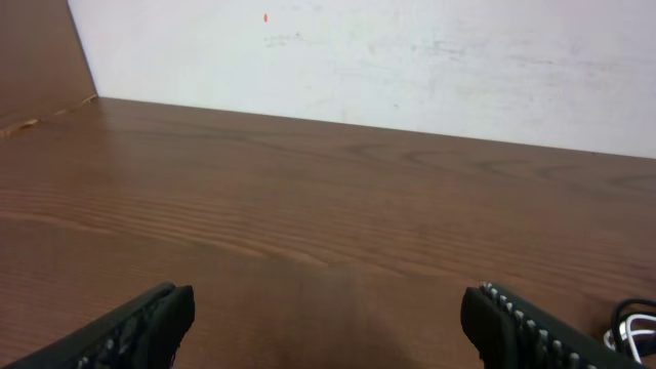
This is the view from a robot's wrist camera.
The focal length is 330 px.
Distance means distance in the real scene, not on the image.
- Length of the straight line joining pixel column 460, row 26 and pixel column 615, row 150?
- About 35.6cm apart.
- From the camera's point of view, which is nearer: pixel column 168, row 146 or pixel column 68, row 259?
- I'd say pixel column 68, row 259.
- I'd like the distance from the camera to pixel column 537, row 207.
- Roughly 42.2cm from the viewpoint.
- Estimate how far pixel column 176, row 89 lies from pixel column 168, row 146 in the physical scene.
- About 17.4cm apart.
- Could you estimate how far pixel column 615, row 150 is from the camera?
- Roughly 57.3cm from the viewpoint.
- What distance separates pixel column 68, row 259 from pixel column 537, row 207?
- approx 52.2cm
